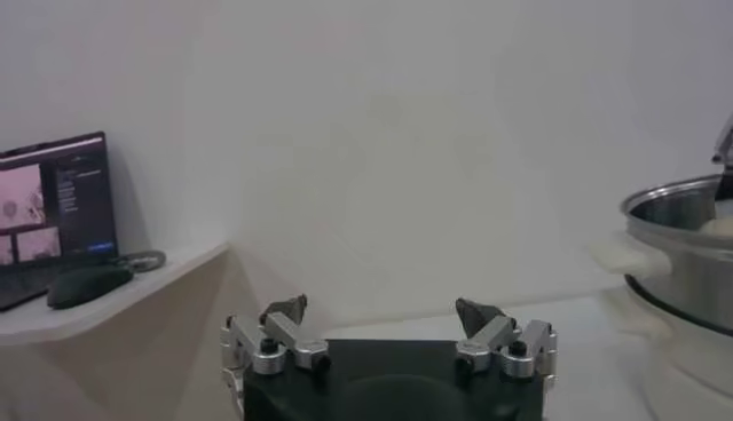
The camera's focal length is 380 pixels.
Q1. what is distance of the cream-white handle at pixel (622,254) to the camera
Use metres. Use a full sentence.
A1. The cream-white handle at pixel (622,254) sits 0.326 m from the camera.

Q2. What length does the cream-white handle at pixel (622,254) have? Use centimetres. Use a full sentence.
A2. From one end to the other, the cream-white handle at pixel (622,254) is roughly 6.2 cm.

